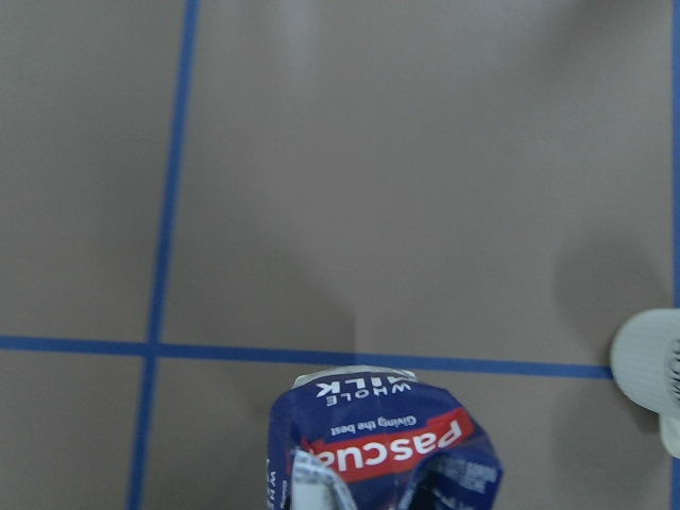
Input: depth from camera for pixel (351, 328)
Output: Its depth is about 36.6 cm.
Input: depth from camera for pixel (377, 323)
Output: Its depth is about 36.8 cm.
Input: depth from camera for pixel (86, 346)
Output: Its depth is about 35.4 cm.
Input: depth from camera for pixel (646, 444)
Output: Its depth is about 37.2 cm.
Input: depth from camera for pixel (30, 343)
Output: Its depth is about 35.2 cm.
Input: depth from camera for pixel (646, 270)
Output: Its depth is about 38.5 cm.
